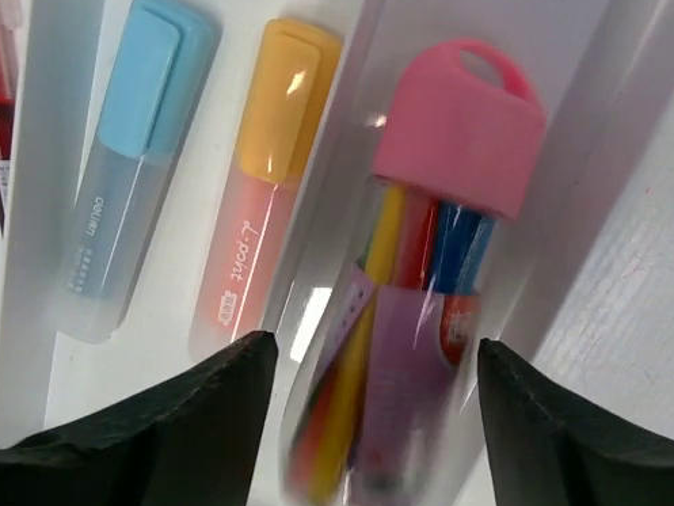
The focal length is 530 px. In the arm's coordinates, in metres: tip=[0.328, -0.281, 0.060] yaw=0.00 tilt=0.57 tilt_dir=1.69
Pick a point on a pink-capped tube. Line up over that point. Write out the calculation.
Pink-capped tube: at (415, 326)
Where the gripper would land: (373, 349)
Offset right in the picture ≈ 0.012 m
Offset up in the picture ≈ 0.011 m
Picture right, in the arm's axes = (cos(yaw), sin(yaw)) = (cos(0.00), sin(0.00)) = (1.000, 0.000)
Picture up, in the arm's axes = (-sin(yaw), cos(yaw)) = (0.000, 1.000)
Move = offset right · picture right + offset up · picture up = 0.012 · (1.000, 0.000) + 0.011 · (0.000, 1.000) = (0.012, 0.011) m
Goal = tip + move = (0.328, -0.281) + (0.012, 0.011) = (0.340, -0.270) m
Length of the move = √(0.012² + 0.011²) = 0.016 m
Already lined up (within 0.02 m)? 0.016 < 0.02, so yes
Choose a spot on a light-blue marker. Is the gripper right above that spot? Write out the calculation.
Light-blue marker: at (125, 163)
Where the gripper would land: (373, 349)
Offset right in the picture ≈ -0.082 m
Offset up in the picture ≈ 0.048 m
Picture right, in the arm's axes = (cos(yaw), sin(yaw)) = (cos(0.00), sin(0.00)) = (1.000, 0.000)
Picture up, in the arm's axes = (-sin(yaw), cos(yaw)) = (0.000, 1.000)
Move = offset right · picture right + offset up · picture up = -0.082 · (1.000, 0.000) + 0.048 · (0.000, 1.000) = (-0.082, 0.048) m
Goal = tip + move = (0.328, -0.281) + (-0.082, 0.048) = (0.246, -0.233) m
Length of the move = √((-0.082)² + 0.048²) = 0.095 m
Lined up (within 0.02 m)? 0.095 ≥ 0.02, so no
